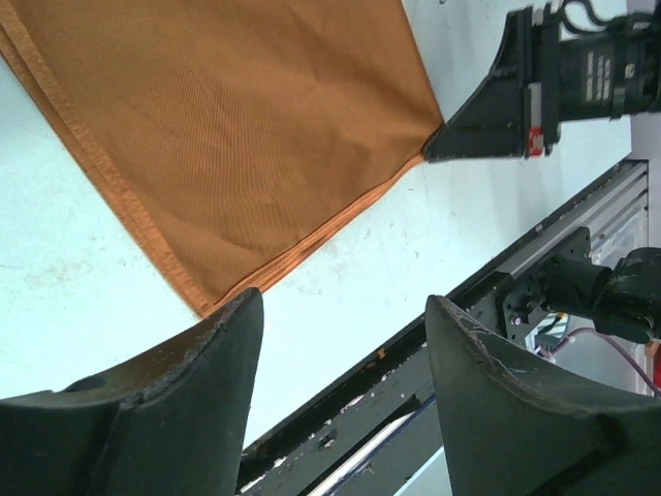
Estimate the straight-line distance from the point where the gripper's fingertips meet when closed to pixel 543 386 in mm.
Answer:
84

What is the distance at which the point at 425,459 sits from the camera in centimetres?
43.4

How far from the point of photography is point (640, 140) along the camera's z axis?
658 mm

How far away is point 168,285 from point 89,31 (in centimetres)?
14.1

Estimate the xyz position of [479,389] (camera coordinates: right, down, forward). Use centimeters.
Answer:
(2.9, 2.8, 8.6)

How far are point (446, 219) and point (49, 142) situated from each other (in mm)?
312

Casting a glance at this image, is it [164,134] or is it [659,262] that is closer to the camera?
[164,134]

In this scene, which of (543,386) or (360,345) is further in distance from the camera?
(360,345)

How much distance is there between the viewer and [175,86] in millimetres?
253

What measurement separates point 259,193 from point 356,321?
0.137 meters

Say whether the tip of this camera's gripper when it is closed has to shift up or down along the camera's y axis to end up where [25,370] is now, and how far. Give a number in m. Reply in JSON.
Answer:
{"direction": "down", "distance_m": 0.045}

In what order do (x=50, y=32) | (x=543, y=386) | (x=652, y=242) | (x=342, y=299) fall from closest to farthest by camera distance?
(x=543, y=386) → (x=50, y=32) → (x=342, y=299) → (x=652, y=242)

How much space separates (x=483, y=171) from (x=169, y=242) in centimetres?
30.9

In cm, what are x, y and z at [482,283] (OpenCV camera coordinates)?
(16.3, 3.8, 46.8)

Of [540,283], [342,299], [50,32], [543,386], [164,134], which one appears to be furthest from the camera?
[540,283]

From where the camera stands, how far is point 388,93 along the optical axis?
34.5 cm

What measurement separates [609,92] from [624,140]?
0.414 m

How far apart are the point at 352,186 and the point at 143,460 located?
28.9 centimetres

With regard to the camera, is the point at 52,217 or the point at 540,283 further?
the point at 540,283

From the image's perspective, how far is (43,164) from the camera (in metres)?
0.226

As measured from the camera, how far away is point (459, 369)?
10.2 centimetres

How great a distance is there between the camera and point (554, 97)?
290mm

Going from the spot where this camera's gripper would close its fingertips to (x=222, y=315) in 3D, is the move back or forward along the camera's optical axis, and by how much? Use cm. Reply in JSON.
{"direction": "back", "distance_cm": 3.1}

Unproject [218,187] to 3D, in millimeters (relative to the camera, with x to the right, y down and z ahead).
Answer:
(-69, -37, 277)

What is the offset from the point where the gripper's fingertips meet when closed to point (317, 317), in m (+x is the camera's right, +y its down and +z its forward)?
(-0.014, 0.035, 0.191)

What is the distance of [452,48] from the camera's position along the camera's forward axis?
1.267 ft

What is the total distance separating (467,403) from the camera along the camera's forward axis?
95 mm
